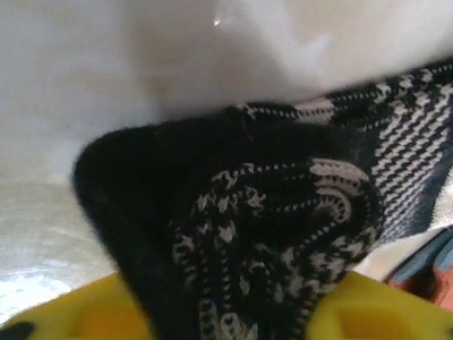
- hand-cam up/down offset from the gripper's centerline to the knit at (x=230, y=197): Up by 2.7 cm
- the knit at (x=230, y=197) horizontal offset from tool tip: Left by 0.2 cm
